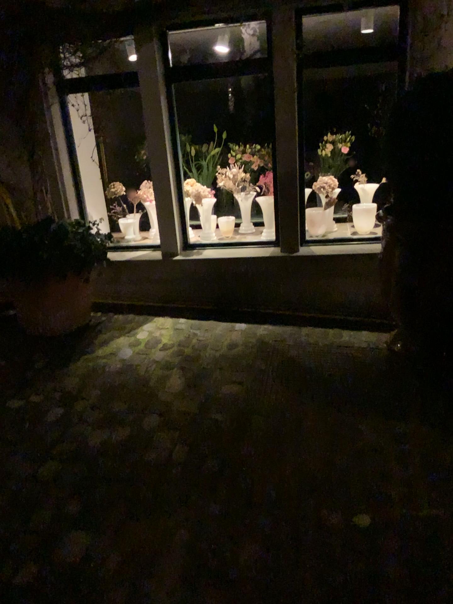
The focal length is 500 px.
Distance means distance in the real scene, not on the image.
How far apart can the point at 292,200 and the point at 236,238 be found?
48cm

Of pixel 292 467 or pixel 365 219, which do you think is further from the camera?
pixel 365 219

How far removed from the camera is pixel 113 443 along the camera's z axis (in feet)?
6.91

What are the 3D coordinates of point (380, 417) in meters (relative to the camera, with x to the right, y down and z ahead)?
(0.70, 0.55, 2.26)

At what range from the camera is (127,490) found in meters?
1.84

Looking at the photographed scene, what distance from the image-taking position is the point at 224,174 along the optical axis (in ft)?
12.7

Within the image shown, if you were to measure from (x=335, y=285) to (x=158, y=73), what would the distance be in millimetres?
1727

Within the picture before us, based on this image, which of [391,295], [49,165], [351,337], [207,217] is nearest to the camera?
[391,295]

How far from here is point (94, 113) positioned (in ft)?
9.92

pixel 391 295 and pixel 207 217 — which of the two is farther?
pixel 207 217

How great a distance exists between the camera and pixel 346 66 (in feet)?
9.82

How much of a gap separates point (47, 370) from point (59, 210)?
1.22 metres

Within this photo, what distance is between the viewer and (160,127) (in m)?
3.16

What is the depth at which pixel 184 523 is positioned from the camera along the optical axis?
1.69 meters

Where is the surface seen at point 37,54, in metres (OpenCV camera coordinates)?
(-1.07, -1.38, 2.86)

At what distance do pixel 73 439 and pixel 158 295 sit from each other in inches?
58.0

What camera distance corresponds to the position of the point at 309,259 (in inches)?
127

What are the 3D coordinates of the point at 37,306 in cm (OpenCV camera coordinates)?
(-111, 7, 296)

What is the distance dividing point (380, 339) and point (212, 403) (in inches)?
46.9

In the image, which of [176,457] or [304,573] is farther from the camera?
[176,457]

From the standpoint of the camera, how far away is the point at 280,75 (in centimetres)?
302

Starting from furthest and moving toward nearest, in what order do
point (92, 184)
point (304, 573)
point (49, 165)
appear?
1. point (92, 184)
2. point (49, 165)
3. point (304, 573)

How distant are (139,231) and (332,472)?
2.50 m
